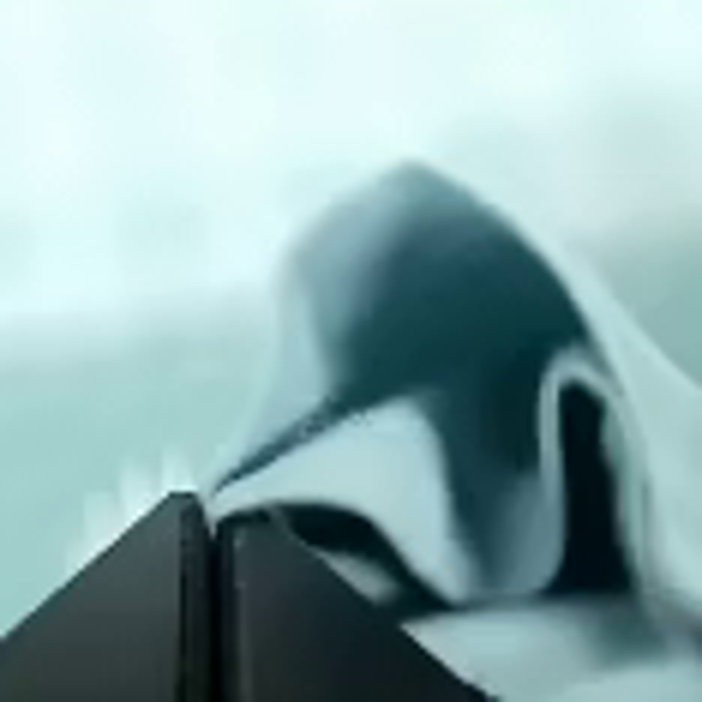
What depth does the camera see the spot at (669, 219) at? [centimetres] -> 66.6 cm
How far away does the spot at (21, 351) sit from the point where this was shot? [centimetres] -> 59.9 cm
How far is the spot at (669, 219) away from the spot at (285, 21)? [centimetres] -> 20.2 cm
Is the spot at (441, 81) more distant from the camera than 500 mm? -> yes
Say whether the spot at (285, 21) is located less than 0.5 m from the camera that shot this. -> no
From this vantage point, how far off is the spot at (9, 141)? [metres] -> 0.642 m
